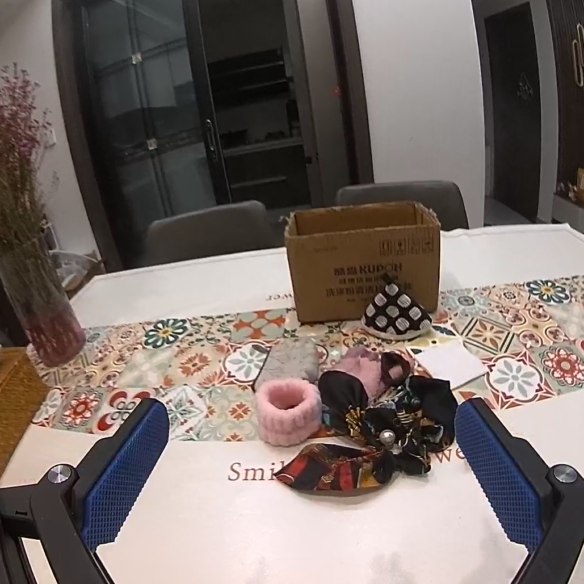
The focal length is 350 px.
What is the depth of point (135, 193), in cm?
170.6
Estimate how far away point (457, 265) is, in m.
0.682
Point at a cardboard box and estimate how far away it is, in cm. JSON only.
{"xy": [339, 250], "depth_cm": 49.9}
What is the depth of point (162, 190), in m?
1.702
